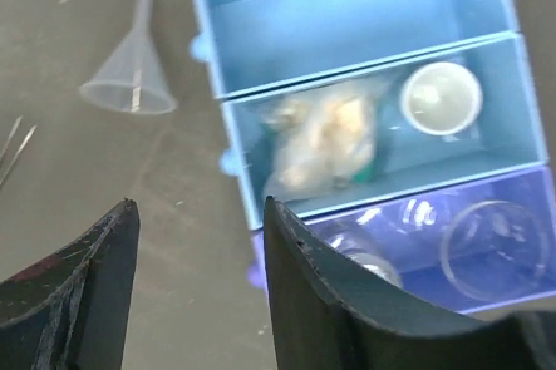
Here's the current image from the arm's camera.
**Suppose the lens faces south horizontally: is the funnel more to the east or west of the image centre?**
east

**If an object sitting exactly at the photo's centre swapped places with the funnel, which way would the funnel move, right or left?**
right

